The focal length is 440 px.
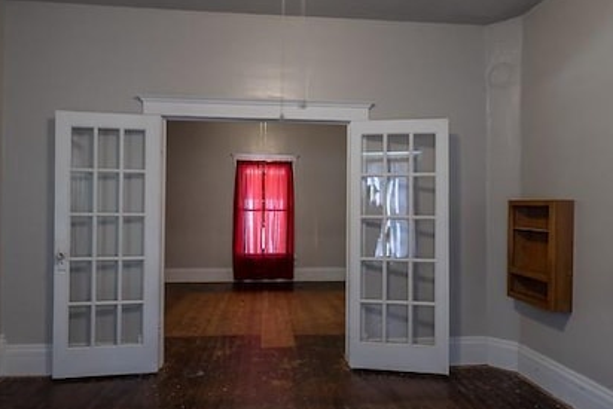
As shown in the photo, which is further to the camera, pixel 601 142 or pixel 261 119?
pixel 261 119

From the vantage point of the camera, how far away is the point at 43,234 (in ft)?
10.8

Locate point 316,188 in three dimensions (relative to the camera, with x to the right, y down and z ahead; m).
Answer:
(0.17, -0.28, 7.89)

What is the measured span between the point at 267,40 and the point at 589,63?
87.8 inches

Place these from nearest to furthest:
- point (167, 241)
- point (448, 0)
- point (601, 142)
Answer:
1. point (601, 142)
2. point (448, 0)
3. point (167, 241)

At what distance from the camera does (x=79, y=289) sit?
3.29 metres

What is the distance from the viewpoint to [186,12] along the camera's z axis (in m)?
3.44

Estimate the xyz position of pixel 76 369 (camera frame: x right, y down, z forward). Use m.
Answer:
(-1.67, 1.20, 3.18)

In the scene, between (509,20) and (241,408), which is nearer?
(241,408)

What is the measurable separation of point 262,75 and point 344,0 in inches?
32.0

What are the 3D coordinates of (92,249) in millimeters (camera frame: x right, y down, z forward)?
(-1579, 333, 3256)

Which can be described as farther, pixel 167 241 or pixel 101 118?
pixel 167 241

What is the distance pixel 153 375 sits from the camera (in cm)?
328

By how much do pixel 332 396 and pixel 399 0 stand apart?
2821 millimetres

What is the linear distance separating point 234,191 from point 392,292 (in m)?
4.63

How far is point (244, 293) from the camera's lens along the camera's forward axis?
21.8 feet

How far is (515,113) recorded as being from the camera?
3.52 metres

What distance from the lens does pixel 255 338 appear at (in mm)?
4290

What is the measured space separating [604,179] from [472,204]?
105 cm

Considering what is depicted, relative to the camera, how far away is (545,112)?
126 inches

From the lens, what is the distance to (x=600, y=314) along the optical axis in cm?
267

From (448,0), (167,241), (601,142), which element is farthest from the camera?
(167,241)

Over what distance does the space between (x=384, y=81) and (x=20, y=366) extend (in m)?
3.55
